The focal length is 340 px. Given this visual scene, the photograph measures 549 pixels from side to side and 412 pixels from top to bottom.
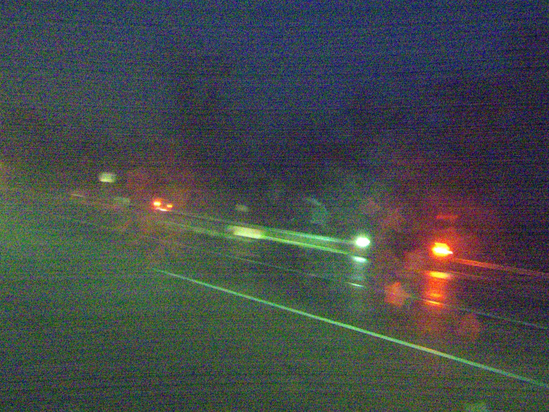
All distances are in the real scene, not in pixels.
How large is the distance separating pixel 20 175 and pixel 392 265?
33.2 meters

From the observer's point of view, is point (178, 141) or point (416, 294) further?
point (178, 141)

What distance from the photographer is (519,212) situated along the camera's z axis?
4.61 feet

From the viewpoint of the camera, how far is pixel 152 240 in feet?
42.0

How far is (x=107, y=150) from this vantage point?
27000 millimetres

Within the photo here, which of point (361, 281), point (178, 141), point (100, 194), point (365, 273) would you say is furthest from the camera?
point (178, 141)

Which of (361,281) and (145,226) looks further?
(145,226)

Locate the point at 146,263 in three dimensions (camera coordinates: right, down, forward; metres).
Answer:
(-3.08, 1.33, 8.08)

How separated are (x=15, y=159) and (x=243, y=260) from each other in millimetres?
30448

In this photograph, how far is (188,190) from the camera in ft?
180

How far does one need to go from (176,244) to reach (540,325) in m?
10.6

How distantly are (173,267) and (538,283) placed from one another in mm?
22192

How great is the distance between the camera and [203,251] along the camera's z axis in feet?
38.3

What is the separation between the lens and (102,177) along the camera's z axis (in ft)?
88.2

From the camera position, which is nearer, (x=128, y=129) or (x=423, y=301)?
(x=423, y=301)

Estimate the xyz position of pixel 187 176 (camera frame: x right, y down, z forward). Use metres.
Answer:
(-13.83, -4.47, 54.12)

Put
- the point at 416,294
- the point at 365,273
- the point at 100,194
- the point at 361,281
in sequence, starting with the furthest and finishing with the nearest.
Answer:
the point at 100,194
the point at 365,273
the point at 361,281
the point at 416,294

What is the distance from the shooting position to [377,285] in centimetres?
878

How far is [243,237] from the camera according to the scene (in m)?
15.5

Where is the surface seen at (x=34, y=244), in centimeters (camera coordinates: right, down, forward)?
(-599, 93, 840)

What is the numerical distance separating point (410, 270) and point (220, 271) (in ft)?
28.0

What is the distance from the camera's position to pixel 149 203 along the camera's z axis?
112 feet

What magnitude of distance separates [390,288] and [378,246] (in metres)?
12.1
